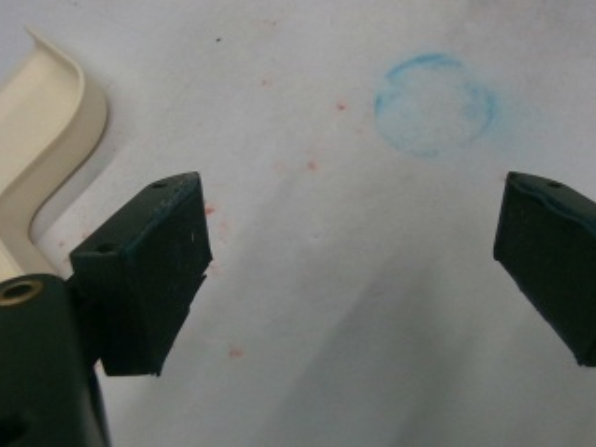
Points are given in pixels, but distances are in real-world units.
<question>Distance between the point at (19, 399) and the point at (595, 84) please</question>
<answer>The distance is about 181 mm.</answer>
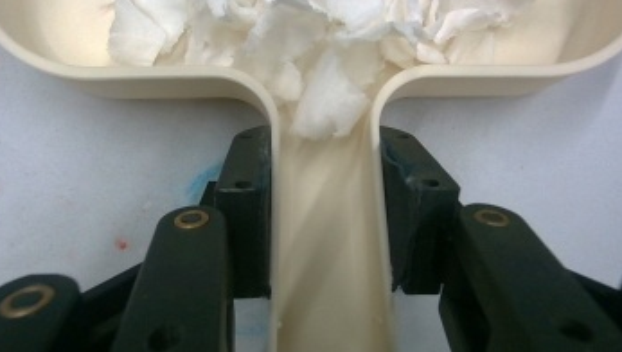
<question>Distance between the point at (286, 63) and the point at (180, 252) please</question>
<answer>The distance is about 52 mm.</answer>
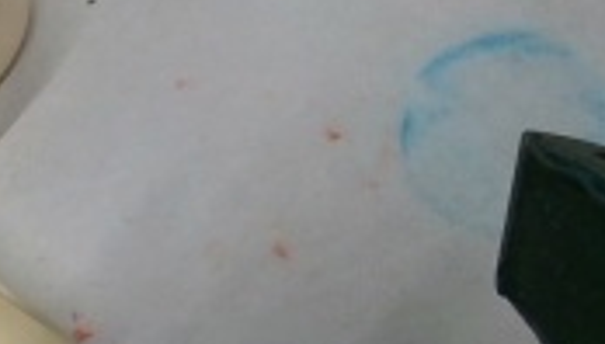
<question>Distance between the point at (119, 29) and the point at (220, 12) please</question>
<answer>The distance is about 28 mm.</answer>
